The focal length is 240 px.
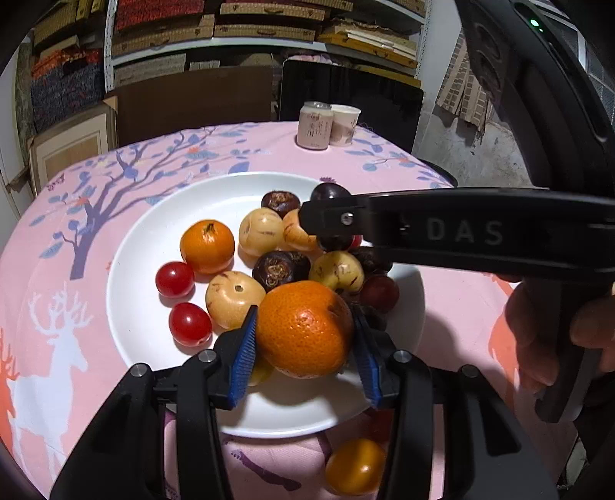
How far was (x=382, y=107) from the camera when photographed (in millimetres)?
1218

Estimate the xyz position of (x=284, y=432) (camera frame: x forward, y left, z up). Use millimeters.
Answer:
(90, 10, -87)

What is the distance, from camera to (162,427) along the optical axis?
55 millimetres

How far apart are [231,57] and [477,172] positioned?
1.585m

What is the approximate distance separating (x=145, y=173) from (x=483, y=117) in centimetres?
157.7

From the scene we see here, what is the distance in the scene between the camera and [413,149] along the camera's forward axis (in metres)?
1.552

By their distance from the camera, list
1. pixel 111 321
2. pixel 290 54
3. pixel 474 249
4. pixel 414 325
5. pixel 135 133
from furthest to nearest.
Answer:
pixel 290 54
pixel 135 133
pixel 414 325
pixel 111 321
pixel 474 249

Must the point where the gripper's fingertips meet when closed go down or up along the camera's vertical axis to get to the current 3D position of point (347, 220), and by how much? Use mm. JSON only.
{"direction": "up", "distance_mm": 50}

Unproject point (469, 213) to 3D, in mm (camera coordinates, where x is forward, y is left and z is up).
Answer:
(40, -35, 8)

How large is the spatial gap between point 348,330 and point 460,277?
20.9cm

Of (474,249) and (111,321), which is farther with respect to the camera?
(111,321)

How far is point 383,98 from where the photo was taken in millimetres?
1175

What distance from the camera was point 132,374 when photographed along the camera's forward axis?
2.32 inches

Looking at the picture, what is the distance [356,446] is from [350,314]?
0.260 ft

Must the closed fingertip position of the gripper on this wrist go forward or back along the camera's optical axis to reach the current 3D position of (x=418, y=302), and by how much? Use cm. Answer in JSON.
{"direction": "forward", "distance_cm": 3.4}

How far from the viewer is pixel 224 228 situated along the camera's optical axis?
0.178 meters

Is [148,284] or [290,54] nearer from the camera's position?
[148,284]

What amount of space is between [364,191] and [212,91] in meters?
1.066

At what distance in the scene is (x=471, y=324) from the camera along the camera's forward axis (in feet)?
0.616

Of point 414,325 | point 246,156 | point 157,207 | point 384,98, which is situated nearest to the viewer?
point 414,325

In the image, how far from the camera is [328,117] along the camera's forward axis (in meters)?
0.391

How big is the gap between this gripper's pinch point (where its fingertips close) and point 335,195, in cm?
7.1

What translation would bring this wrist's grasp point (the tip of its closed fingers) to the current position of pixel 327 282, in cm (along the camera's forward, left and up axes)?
(3.1, -1.6, 1.5)

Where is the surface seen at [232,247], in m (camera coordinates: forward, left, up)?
(0.182, 0.057, 0.005)

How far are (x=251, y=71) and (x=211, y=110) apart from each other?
0.290m

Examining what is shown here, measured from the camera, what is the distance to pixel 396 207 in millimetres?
57

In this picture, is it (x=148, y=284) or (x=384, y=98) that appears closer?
(x=148, y=284)
